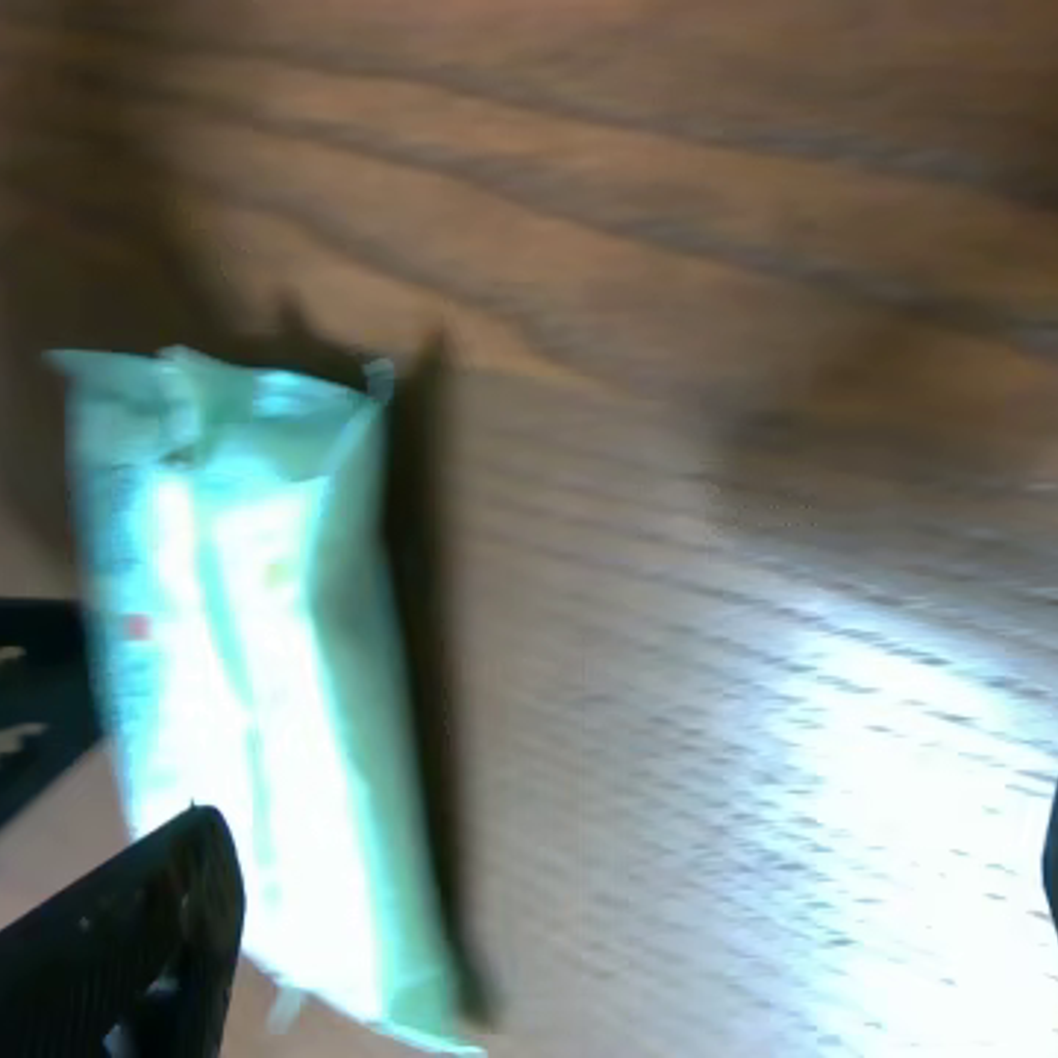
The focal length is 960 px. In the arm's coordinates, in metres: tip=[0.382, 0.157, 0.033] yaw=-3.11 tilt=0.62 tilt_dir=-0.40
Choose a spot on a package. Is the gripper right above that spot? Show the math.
Package: at (227, 456)
Going straight down, the gripper lands at: (795, 728)
Error right in the image: about -0.089 m
Error up in the image: about 0.035 m
Image right, in the arm's axes = (cos(yaw), sin(yaw)) = (cos(-3.11), sin(-3.11)) = (-1.000, -0.032)
Image up, in the arm's axes = (-sin(yaw), cos(yaw)) = (0.032, -1.000)
Move = error right * image right + error up * image up = -0.089 * (-1.000, -0.032) + 0.035 * (0.032, -1.000) = (0.090, -0.032) m
Goal = tip + move = (0.382, 0.157) + (0.090, -0.032) = (0.472, 0.125) m
Distance to move = sqrt(0.090^2 + (-0.032)^2) = 0.096 m
Lined up (within 0.02 m)? 0.096 >= 0.02, so no
